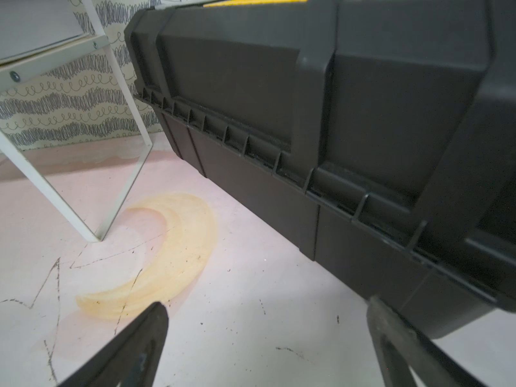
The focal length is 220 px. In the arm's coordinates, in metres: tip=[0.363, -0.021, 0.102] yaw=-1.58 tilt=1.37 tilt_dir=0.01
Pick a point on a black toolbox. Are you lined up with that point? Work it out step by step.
Black toolbox: at (327, 134)
Where the gripper would land if lowered vertically: (277, 374)
Offset right in the picture ≈ 0.035 m
Offset up in the picture ≈ 0.064 m
Picture right, in the arm's axes = (cos(yaw), sin(yaw)) = (cos(-1.58), sin(-1.58)) = (-0.009, -1.000)
Picture up, in the arm's axes = (-sin(yaw), cos(yaw)) = (1.000, -0.009)
Move = offset right · picture right + offset up · picture up = 0.035 · (-0.009, -1.000) + 0.064 · (1.000, -0.009) = (0.064, -0.036) m
New position = tip + move = (0.363, -0.021) + (0.064, -0.036) = (0.427, -0.057) m
Distance to move = √(0.064² + (-0.036)²) = 0.073 m
Lined up (within 0.02 m)? 0.073 ≥ 0.02, so no
